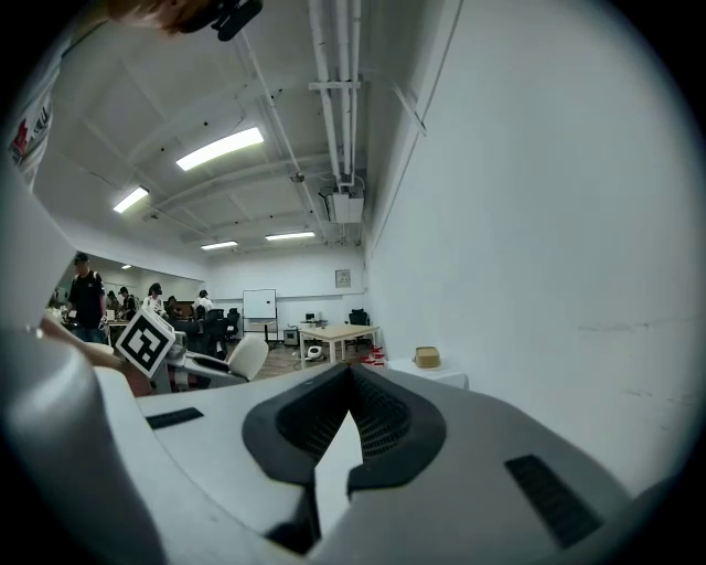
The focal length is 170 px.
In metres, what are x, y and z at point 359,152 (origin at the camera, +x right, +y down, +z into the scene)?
(0.134, -2.113, 2.355)

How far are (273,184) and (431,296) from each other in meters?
3.55

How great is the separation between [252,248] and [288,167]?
3.79m

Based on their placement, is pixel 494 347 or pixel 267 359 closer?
pixel 494 347

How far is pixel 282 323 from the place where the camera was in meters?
5.26

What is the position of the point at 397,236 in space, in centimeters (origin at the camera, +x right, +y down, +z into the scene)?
(46.9, -44.3, 161.1)

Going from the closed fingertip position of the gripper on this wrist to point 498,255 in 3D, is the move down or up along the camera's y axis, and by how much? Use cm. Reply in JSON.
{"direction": "up", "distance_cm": 13.6}

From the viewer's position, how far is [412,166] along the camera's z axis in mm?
1027

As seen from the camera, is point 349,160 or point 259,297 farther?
point 259,297

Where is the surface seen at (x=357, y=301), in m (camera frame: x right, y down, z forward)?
(0.226, 0.686, 5.374)

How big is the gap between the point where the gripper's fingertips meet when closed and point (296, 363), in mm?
3820

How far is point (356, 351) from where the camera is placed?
4003 mm

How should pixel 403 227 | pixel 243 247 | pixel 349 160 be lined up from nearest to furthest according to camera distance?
1. pixel 403 227
2. pixel 349 160
3. pixel 243 247

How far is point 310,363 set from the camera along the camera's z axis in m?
3.23

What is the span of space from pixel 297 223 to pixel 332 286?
7.347 ft

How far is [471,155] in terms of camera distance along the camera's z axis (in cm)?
45.7

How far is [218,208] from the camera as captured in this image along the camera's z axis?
11.014 ft

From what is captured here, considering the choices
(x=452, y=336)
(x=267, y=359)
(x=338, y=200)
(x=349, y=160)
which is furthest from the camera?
(x=267, y=359)

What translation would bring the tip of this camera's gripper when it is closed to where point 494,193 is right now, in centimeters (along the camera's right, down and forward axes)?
(47.6, -33.7, 29.9)

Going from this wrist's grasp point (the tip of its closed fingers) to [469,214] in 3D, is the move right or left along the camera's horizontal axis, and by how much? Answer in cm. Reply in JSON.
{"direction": "right", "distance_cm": 47.9}

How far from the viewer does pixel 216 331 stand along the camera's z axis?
7.469 feet

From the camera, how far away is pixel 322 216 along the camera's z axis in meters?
4.18

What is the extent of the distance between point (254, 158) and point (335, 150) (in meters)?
1.84

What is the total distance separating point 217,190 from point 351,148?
9.800 feet

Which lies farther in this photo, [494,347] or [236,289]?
[236,289]

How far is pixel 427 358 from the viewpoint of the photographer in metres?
0.66

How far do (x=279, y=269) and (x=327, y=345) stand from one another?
3.00 metres
